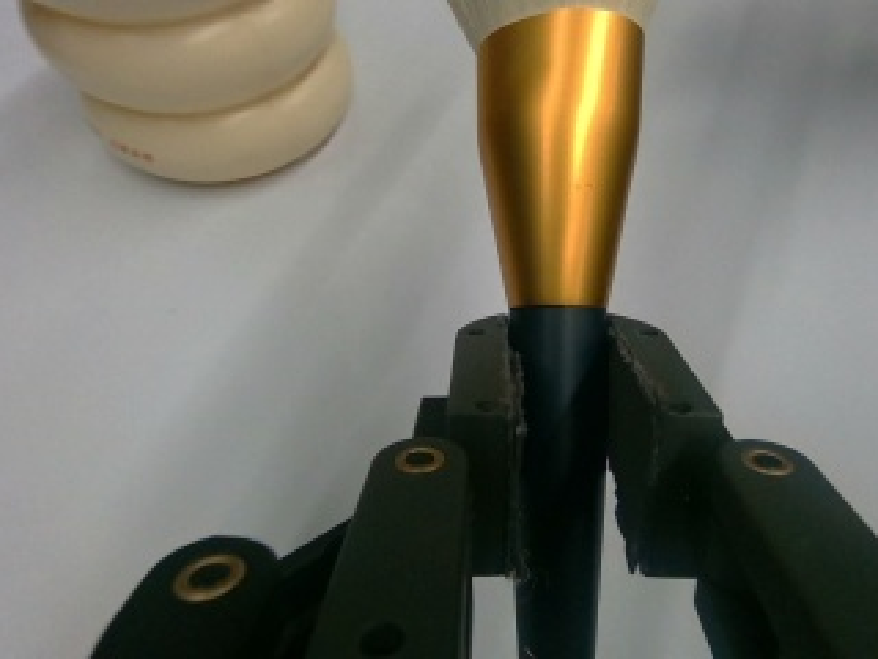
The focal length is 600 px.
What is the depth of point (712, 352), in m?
0.20
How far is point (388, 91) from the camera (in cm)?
26.6
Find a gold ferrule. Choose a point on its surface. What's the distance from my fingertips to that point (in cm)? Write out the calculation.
Where the fingertips would meet: pixel (555, 369), depth ≈ 11.4 cm
Gold ferrule: pixel (558, 61), depth ≈ 8.4 cm
Ahead = object depth − fingertip depth = 8.4 − 11.4 = -3.0 cm
Right of the fingertips ≈ -0.2 cm
Down from the fingertips ≈ -4.5 cm
Total distance = √(ahead² + right² + down²) = √((-3.0)² + (-0.2)² + (-4.5)²) = 5.4 cm
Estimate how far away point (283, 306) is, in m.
0.21
